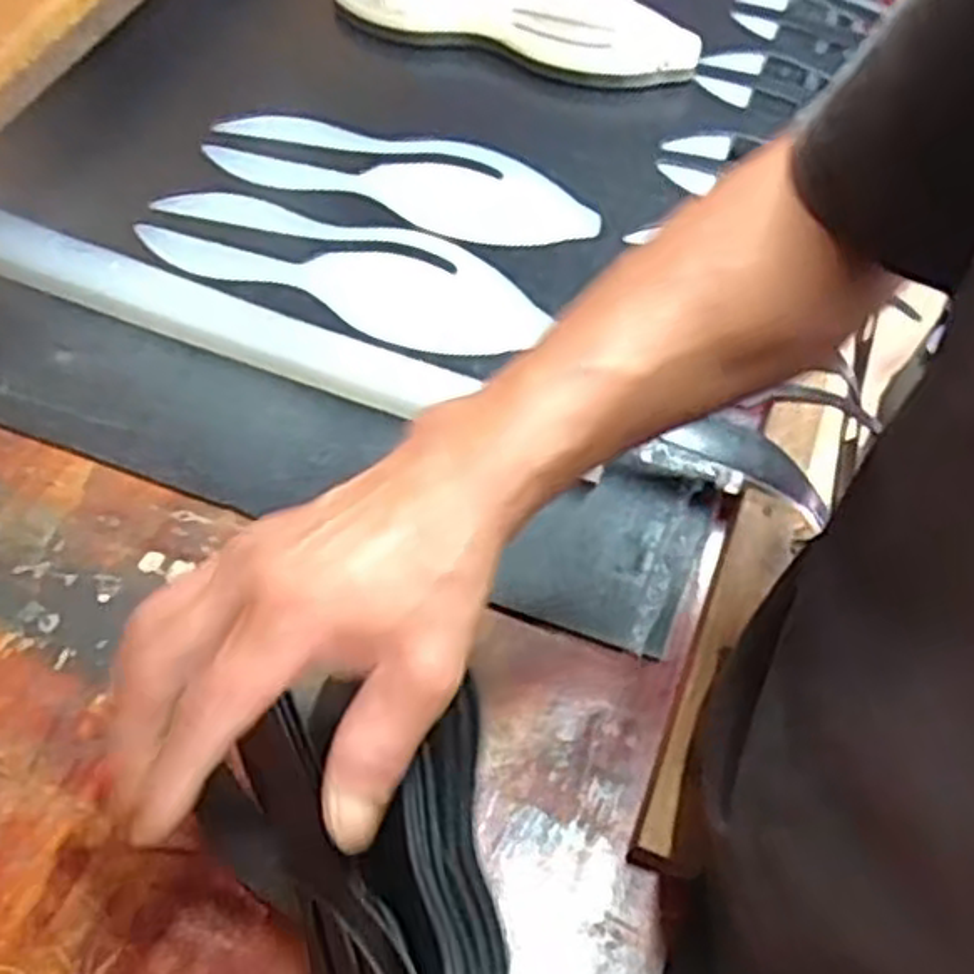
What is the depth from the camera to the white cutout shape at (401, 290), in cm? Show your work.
Edges: (136, 226), (541, 337)
Actual size across the line of sight ≈ 27.6 cm
Apparent size = √((541 - 136)² + (337 - 226)²) = 420 px
Focal length ≈ 1030 px
Distance = focal length × actual size / apparent size = 1030 × 27.6 / 420 = 67.7 cm
